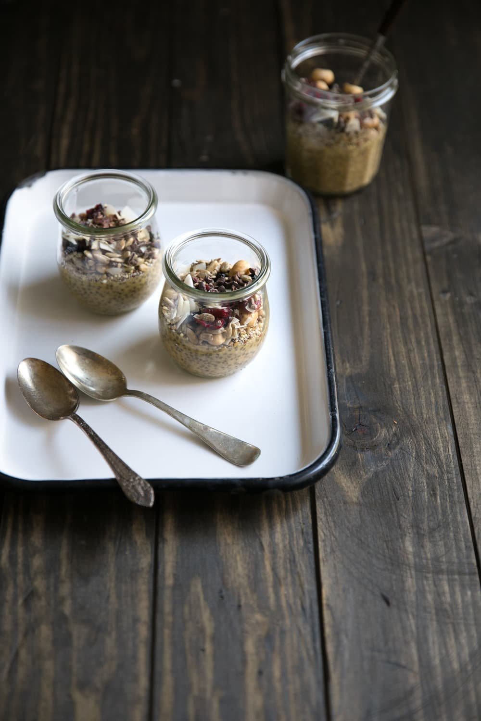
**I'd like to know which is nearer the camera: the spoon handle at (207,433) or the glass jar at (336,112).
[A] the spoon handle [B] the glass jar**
A

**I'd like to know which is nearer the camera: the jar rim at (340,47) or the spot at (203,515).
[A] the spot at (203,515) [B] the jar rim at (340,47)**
A

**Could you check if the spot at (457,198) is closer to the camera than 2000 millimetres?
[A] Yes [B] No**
A

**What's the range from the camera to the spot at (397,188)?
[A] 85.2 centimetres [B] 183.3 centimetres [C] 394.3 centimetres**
A

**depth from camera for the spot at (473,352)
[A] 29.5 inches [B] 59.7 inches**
A

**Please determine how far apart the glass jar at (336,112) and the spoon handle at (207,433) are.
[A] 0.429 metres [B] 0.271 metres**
B

